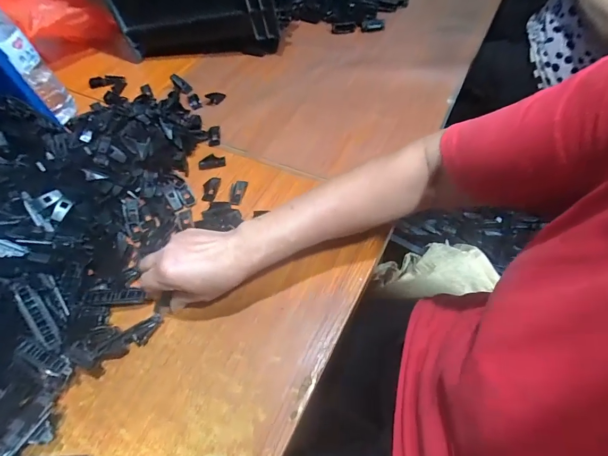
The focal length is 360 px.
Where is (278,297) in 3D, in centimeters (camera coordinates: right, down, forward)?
(-3.0, 8.3, 42.7)

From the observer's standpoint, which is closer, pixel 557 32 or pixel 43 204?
pixel 43 204

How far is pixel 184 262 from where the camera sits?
36.1 cm

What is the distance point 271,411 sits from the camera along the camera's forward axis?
0.36 meters

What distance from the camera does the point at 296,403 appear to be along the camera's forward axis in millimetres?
360

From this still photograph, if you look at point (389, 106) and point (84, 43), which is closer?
point (389, 106)

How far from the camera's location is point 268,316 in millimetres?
416

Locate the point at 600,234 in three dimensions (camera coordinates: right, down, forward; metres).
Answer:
(0.188, 0.004, 0.227)

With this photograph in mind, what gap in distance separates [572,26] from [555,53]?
5.6cm

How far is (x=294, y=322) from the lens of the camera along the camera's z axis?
1.342 feet

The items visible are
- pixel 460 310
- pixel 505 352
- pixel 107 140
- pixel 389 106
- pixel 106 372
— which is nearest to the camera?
pixel 505 352

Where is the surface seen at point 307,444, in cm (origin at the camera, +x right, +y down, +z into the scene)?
(0.5, 27.5, 45.5)

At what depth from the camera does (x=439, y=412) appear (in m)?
0.36

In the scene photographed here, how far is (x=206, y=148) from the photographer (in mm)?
575

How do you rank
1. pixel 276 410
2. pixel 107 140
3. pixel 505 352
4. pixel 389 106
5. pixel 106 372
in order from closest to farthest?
1. pixel 505 352
2. pixel 276 410
3. pixel 106 372
4. pixel 107 140
5. pixel 389 106

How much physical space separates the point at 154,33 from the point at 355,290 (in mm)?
665

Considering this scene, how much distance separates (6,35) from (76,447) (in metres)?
0.60

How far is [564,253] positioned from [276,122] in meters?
0.45

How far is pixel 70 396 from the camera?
383mm

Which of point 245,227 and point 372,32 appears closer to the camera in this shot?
point 245,227

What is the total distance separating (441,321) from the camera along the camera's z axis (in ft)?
1.49

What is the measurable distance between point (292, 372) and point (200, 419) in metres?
0.10

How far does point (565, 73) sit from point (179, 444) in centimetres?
100.6
